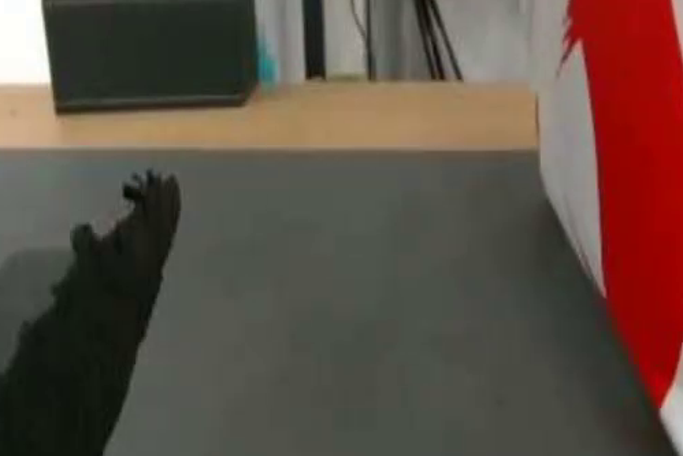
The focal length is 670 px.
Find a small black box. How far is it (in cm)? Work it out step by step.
Location: (173, 44)
Endpoints: (48, 49), (256, 41)
Apparent size = √((256 − 48)² + (49 − 41)²) = 208 px
Actual size ≈ 21.6 cm
Depth = focal length × actual size / apparent size = 670 × 21.6 / 208 = 69.6 cm
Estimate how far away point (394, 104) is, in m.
0.691
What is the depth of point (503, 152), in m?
0.574
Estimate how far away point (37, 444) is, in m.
0.085
